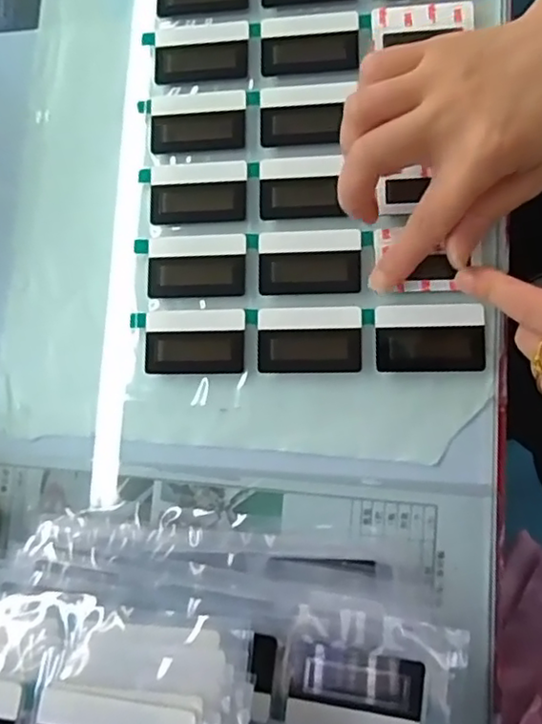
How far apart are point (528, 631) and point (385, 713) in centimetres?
39.2

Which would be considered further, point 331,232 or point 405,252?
point 331,232

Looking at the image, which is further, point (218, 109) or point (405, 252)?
point (218, 109)

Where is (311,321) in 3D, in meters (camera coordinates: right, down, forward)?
(0.021, -0.021, 0.322)

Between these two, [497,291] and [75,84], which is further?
[75,84]

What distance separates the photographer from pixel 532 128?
26.0 cm

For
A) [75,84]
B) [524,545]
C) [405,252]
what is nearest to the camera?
[405,252]

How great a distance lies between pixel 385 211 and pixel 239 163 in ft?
0.279

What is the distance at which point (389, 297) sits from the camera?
315mm

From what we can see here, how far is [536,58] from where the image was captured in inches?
10.25

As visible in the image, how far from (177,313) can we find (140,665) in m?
0.172

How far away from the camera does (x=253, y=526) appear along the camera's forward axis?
31.7 cm

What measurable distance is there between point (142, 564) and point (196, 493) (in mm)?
47

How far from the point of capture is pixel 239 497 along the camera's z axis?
0.329 m

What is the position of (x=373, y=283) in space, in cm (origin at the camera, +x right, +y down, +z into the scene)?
(5.2, -4.0, 31.0)

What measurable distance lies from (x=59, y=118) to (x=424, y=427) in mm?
273

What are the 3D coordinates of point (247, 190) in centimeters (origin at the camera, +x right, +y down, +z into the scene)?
(-1.2, -9.3, 33.5)

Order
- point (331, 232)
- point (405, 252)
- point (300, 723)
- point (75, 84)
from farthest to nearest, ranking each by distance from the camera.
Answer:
point (75, 84) → point (331, 232) → point (405, 252) → point (300, 723)

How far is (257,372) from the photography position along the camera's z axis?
32.5 centimetres

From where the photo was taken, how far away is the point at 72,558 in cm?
30.2

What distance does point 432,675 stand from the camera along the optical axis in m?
0.259

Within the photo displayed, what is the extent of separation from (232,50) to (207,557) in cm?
27.1

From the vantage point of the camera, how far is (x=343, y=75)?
0.329 meters
